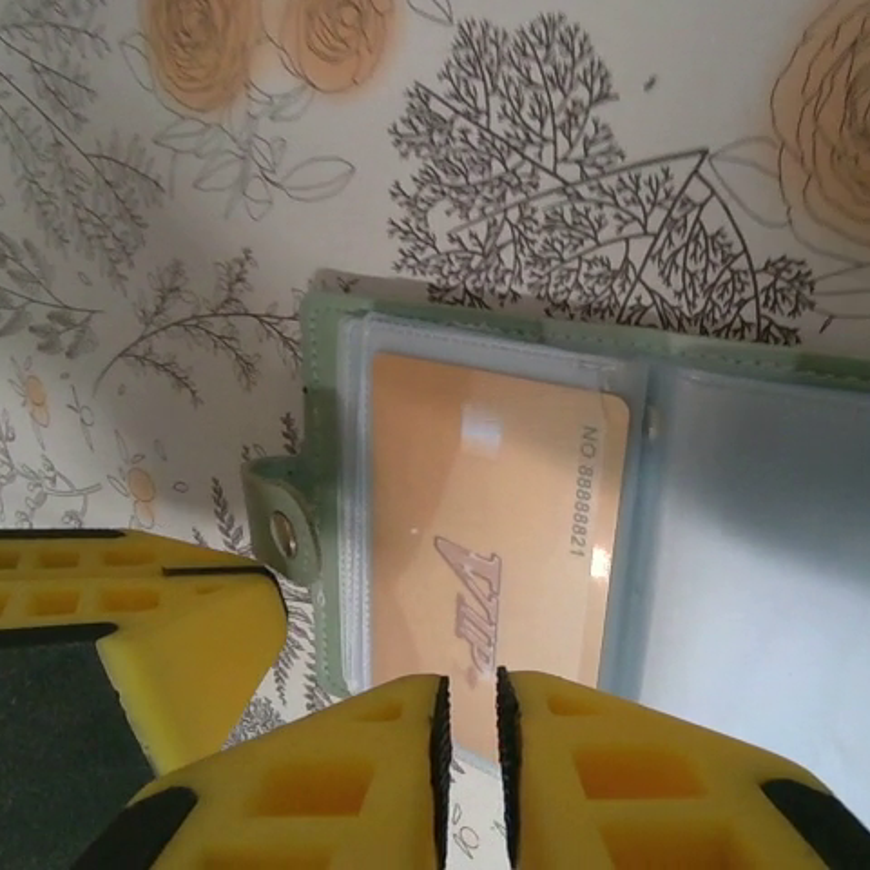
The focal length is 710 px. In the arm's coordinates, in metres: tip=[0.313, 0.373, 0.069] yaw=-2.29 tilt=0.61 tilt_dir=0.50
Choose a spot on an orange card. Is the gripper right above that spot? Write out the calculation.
Orange card: pixel (495, 544)
Going straight down, the gripper lands at: (605, 578)
Gap right in the image ≈ -0.023 m
Gap up in the image ≈ 0.002 m
Image right, in the arm's axes = (cos(yaw), sin(yaw)) = (cos(-2.29), sin(-2.29)) = (-0.659, -0.752)
Image up, in the arm's axes = (-sin(yaw), cos(yaw)) = (0.752, -0.659)
Move = gap right × image right + gap up × image up = -0.023 × (-0.659, -0.752) + 0.002 × (0.752, -0.659) = (0.017, 0.016) m
New position = tip + move = (0.313, 0.373) + (0.017, 0.016) = (0.330, 0.389) m
Distance to move = √(0.017² + 0.016²) = 0.023 m
Lined up (within 0.02 m)? 0.023 ≥ 0.02, so no
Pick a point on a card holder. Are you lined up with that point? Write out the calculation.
Card holder: pixel (825, 544)
Going straight down, the gripper lands at: (605, 578)
Gap right in the image ≈ 0.035 m
Gap up in the image ≈ 0.013 m
Image right, in the arm's axes = (cos(yaw), sin(yaw)) = (cos(-2.29), sin(-2.29)) = (-0.659, -0.752)
Image up, in the arm's axes = (-sin(yaw), cos(yaw)) = (0.752, -0.659)
Move = gap right × image right + gap up × image up = 0.035 × (-0.659, -0.752) + 0.013 × (0.752, -0.659) = (-0.013, -0.035) m
New position = tip + move = (0.313, 0.373) + (-0.013, -0.035) = (0.300, 0.338) m
Distance to move = √((-0.013)² + (-0.035)²) = 0.037 m
Lined up (within 0.02 m)? 0.037 ≥ 0.02, so no
